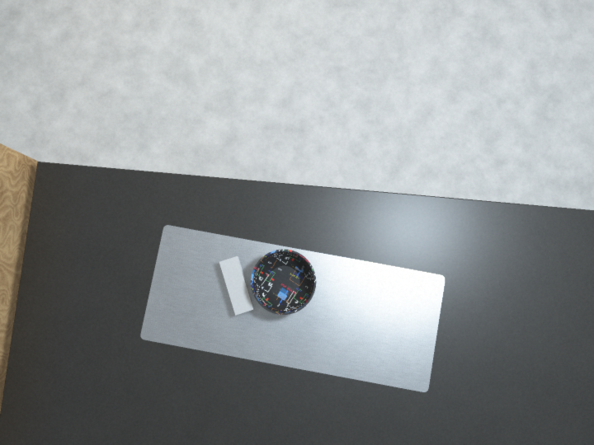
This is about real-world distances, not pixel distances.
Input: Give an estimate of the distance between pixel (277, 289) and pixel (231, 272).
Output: 9.0 cm
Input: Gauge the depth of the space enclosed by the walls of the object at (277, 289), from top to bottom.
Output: 4.3 cm
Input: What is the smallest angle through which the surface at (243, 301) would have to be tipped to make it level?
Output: 0°
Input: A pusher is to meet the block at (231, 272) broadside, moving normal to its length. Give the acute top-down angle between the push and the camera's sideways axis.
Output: 20°
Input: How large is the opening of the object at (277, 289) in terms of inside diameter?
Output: 10.8 cm
